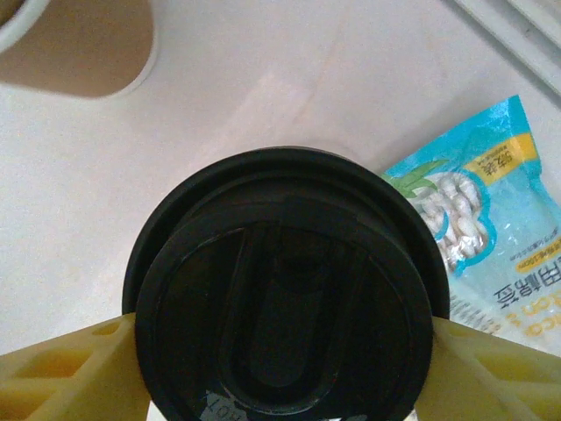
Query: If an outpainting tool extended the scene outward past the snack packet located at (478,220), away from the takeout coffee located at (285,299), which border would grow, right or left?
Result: right
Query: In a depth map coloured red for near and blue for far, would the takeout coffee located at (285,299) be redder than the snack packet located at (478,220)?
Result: yes
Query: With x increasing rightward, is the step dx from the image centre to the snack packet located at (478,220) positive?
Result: yes
